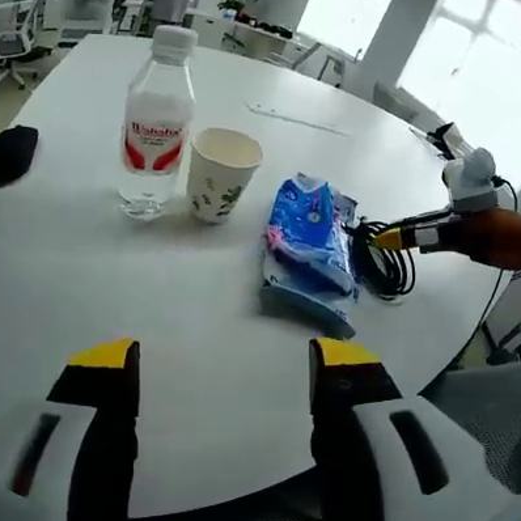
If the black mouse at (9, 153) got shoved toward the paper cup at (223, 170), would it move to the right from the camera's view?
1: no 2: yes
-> 2
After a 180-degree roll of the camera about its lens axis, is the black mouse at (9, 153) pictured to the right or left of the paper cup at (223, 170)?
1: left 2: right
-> 2
